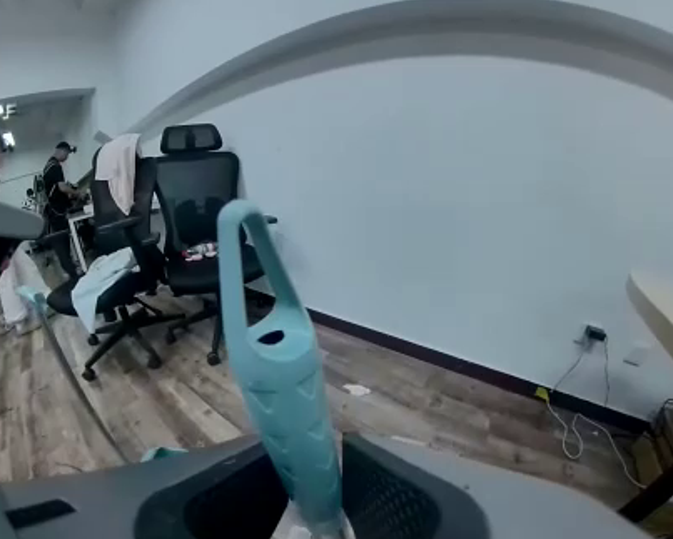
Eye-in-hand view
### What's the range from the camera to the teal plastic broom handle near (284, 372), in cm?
5.8

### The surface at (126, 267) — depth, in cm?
98.1

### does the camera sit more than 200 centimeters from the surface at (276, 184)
No

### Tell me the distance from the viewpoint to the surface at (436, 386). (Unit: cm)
103.0

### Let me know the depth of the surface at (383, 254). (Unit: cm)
116.7

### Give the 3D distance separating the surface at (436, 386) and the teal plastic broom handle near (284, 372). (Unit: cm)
119.0

